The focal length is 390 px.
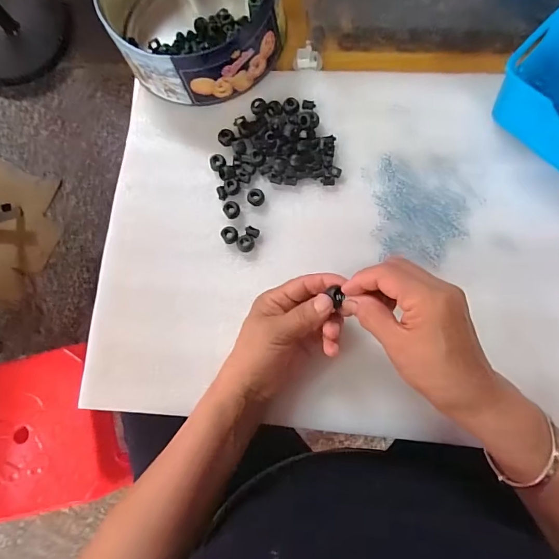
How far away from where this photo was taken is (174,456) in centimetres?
33.2

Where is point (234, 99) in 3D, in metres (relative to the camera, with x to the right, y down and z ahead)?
(-0.049, -0.197, 0.425)

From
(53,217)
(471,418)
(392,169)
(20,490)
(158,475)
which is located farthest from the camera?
(53,217)

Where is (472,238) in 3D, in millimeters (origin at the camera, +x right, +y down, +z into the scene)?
(184, -39, 371)

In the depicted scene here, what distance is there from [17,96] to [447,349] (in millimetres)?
1305

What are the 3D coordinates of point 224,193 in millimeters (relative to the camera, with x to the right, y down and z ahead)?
(-58, -90, 406)

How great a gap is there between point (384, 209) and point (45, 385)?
0.616 meters

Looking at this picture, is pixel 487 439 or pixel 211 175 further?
pixel 211 175

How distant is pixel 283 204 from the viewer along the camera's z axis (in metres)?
0.406

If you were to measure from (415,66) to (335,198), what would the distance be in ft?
0.572

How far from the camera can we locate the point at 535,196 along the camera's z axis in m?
0.375

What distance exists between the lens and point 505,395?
26.6cm

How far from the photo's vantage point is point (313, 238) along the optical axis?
0.399m

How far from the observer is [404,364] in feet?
0.888

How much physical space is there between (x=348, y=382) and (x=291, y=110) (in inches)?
11.41

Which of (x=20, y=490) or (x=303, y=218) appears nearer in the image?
(x=303, y=218)

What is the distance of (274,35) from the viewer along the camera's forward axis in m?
0.415

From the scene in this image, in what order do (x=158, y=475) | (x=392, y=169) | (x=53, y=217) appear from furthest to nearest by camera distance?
(x=53, y=217) > (x=392, y=169) > (x=158, y=475)

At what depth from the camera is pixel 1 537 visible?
0.884 metres

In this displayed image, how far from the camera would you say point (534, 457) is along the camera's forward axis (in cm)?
25.8

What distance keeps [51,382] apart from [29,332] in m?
0.378

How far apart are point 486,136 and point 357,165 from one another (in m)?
0.132
